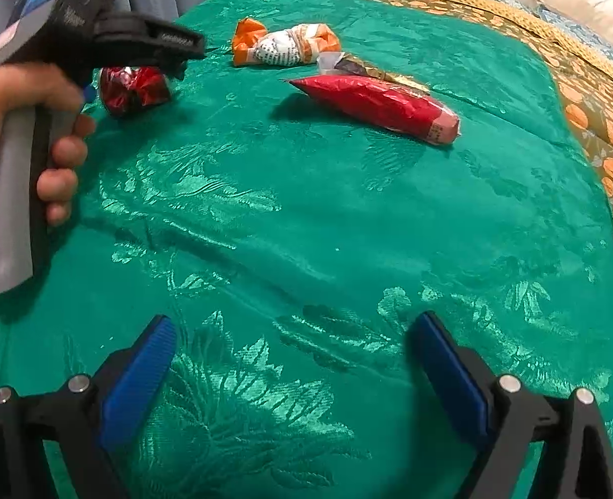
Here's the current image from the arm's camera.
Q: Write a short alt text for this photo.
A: Shiny wrappers lie on a green patterned cloth in front of a gripper's open jaws.
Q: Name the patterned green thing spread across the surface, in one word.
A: Cloth
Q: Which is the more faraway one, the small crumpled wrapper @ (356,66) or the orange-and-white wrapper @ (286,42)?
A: The orange-and-white wrapper.
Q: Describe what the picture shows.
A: A few colourful wrappers lie on a shiny green cloth with a leafy pattern, while a hand holds a grey and black device at the left and two gripper jaws with blue pads reach in from below.
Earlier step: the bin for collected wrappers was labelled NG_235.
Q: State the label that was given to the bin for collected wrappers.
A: NG_235
